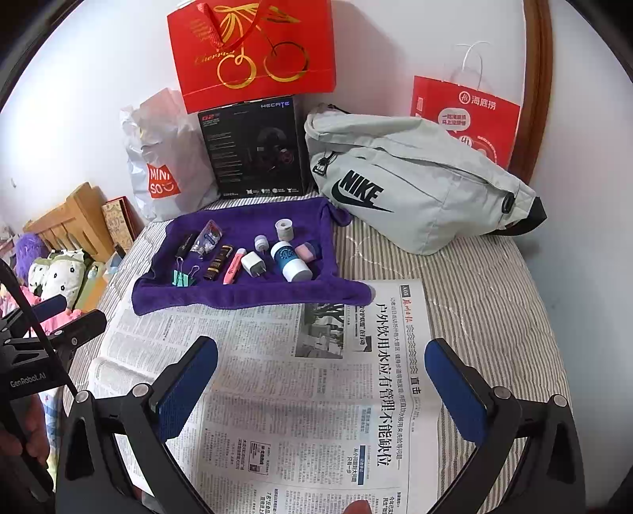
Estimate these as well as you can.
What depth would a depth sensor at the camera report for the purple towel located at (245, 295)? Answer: 13.0in
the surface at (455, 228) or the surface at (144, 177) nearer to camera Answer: the surface at (455, 228)
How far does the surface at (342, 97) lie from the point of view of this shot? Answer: 17.1in
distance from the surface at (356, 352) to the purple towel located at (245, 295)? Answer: 6.7in
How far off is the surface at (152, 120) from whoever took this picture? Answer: 12.6in
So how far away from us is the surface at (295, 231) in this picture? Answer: 17.6in
